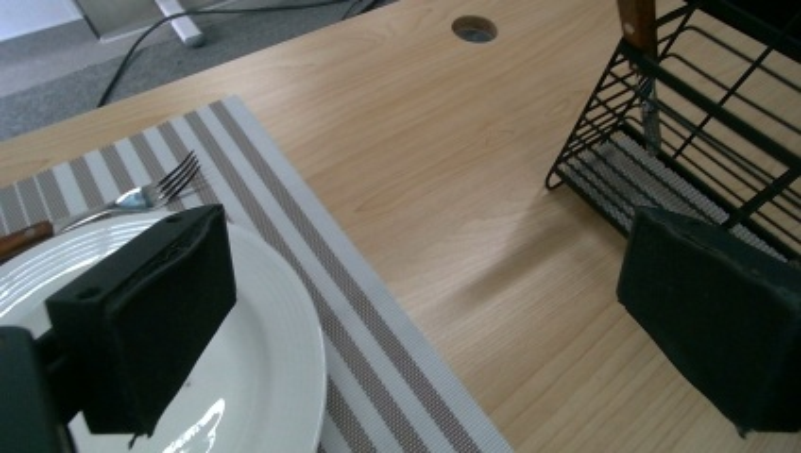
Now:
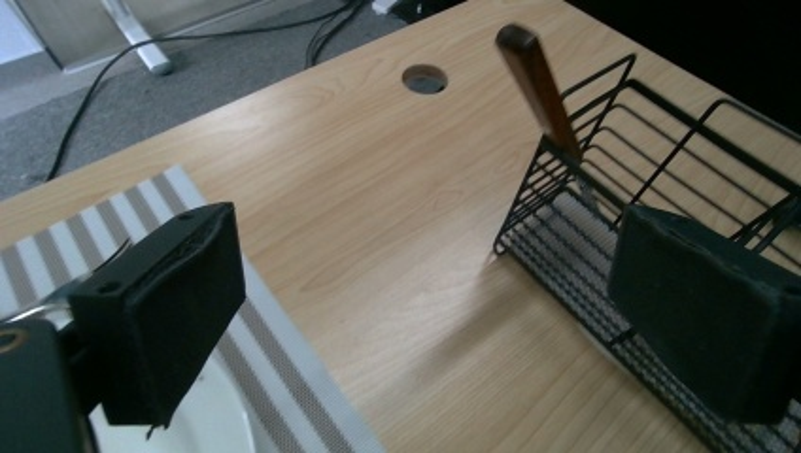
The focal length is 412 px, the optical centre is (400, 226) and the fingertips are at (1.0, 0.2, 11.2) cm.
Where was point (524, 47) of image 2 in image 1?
out of view
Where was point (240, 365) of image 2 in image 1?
[300, 269]
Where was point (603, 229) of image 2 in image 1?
[660, 166]
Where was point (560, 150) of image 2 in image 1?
[640, 51]
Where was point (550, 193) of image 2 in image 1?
[610, 129]
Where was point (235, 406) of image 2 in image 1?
[302, 296]
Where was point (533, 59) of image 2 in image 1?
out of view
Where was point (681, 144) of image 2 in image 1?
[757, 62]
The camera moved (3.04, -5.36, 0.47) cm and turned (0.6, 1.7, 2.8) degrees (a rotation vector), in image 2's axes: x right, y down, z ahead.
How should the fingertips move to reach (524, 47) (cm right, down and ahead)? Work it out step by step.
In image 1: out of view, so can't triangulate
Depth by eye ≈ 14.7 cm
Right of the camera = (x - centre x) × depth / focal length = (524 - 400) × 14.7 / 412 = 4.4 cm
Down from the camera = (y - centre y) × depth / focal length = (47 - 226) × 14.7 / 412 = -6.4 cm
Offset = (right, down, depth) - fingertips = (4.4, -6.4, 14.7) - (1.0, 0.2, 11.2) = (3.4, -6.6, 3.5) cm
Would the fingertips close on that exact spot? no
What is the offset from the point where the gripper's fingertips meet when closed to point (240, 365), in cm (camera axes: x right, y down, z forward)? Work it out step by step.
In image 1: (300, 269)
Lens distortion: small
Corrected for the turn = (300, 269) rotated by (-0.6, -1.7, -2.8) degrees = (289, 279)
Shift in y = 279 - 365 = -86 px
Pixels from centre = 279 - 226 = 53 px
Depth = (focal length × move down - pixels from centre × move ahead) / shift = (412 × (-5.36) - 53 × 0.47) / (-86) = (-2208.32 - 24.91) / (-86) = -2233.23 / (-86) = 26.0 cm
Right of the camera = (x - centre x) × depth / focal length = (240 - 400) × 26.0 / 412 = -10.1 cm
Down from the camera = (y - centre y) × depth / focal length = (365 - 226) × 26.0 / 412 = 8.8 cm
Offset = (right, down, depth) - fingertips = (-10.1, 8.8, 26.0) - (1.0, 0.2, 11.2) = (-11.1, 8.6, 14.8) cm
Would the fingertips close on that exact spot? no
